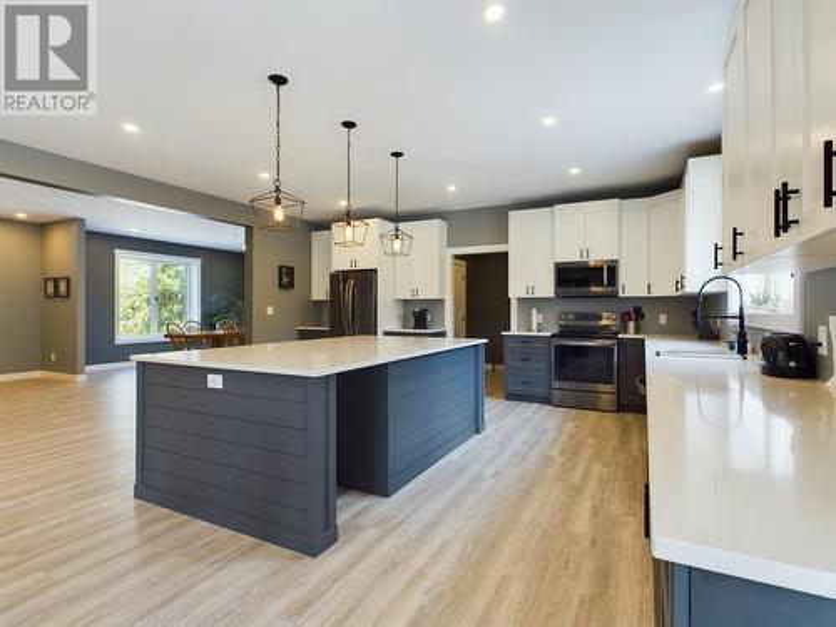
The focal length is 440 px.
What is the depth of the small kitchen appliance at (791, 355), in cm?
187.3
